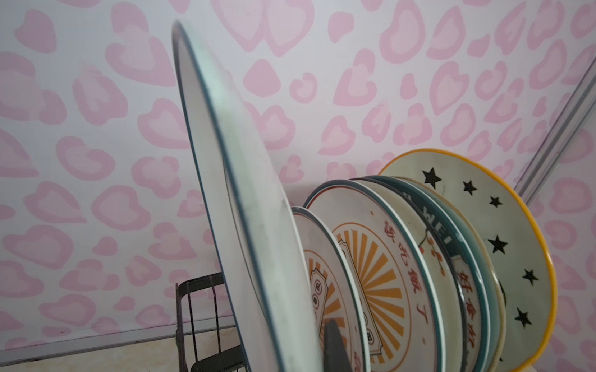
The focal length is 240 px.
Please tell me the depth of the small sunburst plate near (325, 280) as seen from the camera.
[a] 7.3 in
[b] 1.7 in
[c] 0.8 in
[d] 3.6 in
[a]
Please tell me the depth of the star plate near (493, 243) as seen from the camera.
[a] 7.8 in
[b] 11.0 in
[a]
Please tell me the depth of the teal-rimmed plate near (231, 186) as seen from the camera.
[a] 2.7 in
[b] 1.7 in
[a]
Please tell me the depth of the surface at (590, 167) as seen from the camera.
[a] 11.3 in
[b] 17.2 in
[b]
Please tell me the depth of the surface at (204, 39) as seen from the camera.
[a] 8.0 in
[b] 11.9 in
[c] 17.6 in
[b]
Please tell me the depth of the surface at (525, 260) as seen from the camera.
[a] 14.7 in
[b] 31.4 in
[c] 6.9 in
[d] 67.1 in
[c]
